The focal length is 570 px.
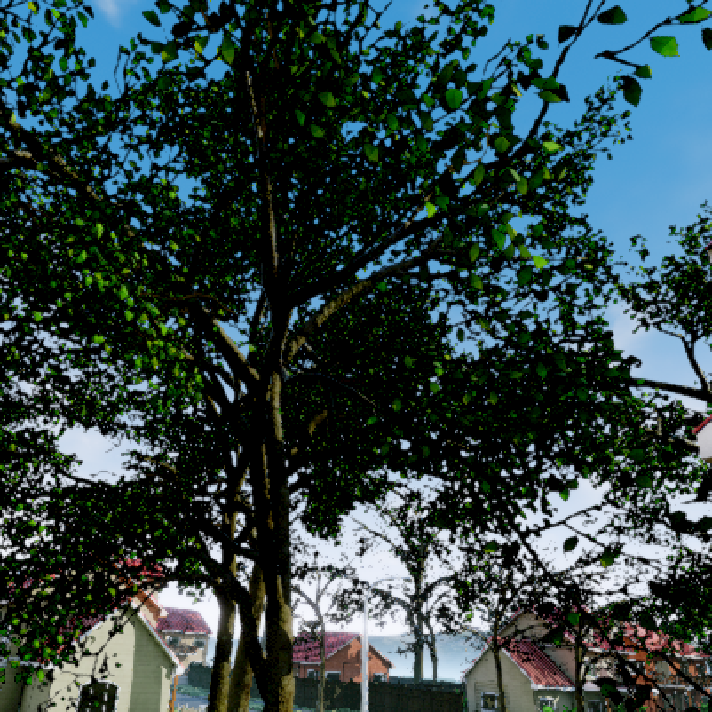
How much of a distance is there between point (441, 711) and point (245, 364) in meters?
40.3

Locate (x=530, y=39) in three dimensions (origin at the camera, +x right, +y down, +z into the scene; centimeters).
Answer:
(247, -455, 958)

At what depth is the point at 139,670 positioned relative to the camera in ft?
83.9

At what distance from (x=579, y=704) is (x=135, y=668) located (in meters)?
25.1

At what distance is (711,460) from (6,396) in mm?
17573

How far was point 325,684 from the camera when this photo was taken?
45891 mm

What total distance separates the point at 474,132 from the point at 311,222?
8.44m

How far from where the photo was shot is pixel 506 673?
42.2 m

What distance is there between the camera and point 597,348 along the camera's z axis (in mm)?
6265

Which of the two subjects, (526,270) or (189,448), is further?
(189,448)

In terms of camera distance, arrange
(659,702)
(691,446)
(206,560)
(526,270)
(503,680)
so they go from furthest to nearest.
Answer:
1. (659,702)
2. (503,680)
3. (691,446)
4. (206,560)
5. (526,270)

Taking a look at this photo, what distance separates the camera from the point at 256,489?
30.7 feet

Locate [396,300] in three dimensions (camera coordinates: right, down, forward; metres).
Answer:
(1.07, -1.47, 17.36)

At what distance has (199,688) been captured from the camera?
59019 mm

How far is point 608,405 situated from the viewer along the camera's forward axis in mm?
5945

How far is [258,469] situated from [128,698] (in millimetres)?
23581

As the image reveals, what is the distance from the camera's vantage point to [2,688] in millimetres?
25145

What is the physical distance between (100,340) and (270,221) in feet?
14.0

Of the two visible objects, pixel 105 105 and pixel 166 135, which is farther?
pixel 166 135

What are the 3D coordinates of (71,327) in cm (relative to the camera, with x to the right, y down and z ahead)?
(-436, -40, 838)

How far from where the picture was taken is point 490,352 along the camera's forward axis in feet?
18.2

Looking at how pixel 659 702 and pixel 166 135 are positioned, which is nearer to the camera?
pixel 166 135

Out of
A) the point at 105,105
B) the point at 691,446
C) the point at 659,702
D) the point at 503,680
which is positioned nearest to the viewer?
the point at 105,105
